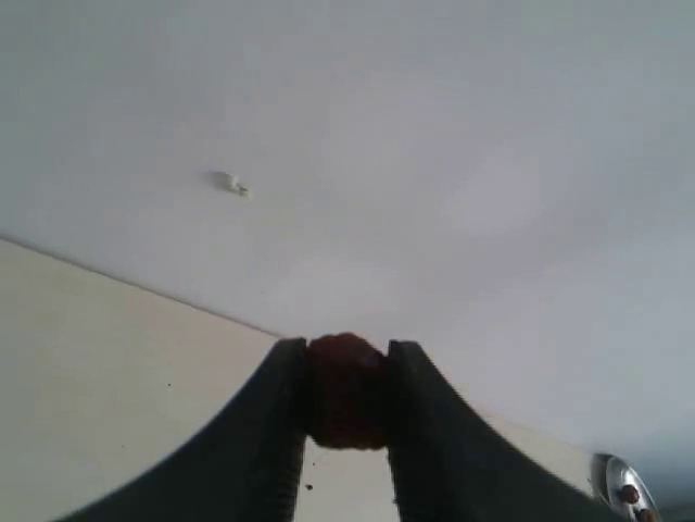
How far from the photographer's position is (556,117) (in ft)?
0.92

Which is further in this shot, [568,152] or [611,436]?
[611,436]

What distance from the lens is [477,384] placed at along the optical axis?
0.57 metres

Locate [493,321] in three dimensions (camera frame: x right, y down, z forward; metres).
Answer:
(0.127, 0.073, 0.462)

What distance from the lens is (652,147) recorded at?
30.4cm

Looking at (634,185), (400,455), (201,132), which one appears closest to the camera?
(400,455)

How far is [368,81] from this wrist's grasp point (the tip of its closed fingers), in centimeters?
17.1

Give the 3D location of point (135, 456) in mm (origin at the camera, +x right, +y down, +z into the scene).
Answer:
(-124, 129, 317)

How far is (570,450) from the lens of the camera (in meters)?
0.77

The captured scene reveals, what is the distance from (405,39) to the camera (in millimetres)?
237

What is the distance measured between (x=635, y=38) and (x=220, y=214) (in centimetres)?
23.4

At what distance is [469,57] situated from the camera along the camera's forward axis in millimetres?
248

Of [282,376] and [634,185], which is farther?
[634,185]

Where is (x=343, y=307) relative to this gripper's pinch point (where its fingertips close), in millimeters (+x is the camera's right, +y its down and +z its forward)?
(-3, 24, 304)

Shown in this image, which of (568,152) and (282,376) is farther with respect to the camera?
(568,152)

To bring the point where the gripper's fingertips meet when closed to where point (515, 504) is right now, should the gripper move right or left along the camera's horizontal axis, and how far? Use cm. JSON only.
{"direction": "right", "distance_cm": 1.8}

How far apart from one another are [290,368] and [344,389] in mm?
13

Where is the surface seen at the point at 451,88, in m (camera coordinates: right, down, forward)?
(0.051, -0.072, 0.261)

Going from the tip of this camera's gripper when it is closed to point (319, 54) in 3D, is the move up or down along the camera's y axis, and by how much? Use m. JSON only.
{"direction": "up", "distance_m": 0.113}

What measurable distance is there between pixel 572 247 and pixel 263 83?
250 millimetres

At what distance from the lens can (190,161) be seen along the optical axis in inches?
11.29

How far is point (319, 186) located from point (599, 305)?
281 millimetres

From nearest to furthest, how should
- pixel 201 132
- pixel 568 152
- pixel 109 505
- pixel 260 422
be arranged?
pixel 109 505 → pixel 260 422 → pixel 201 132 → pixel 568 152

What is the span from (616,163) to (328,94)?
176 millimetres

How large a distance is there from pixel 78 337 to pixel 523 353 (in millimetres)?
389

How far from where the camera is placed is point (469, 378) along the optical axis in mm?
556

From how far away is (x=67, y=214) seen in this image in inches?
12.26
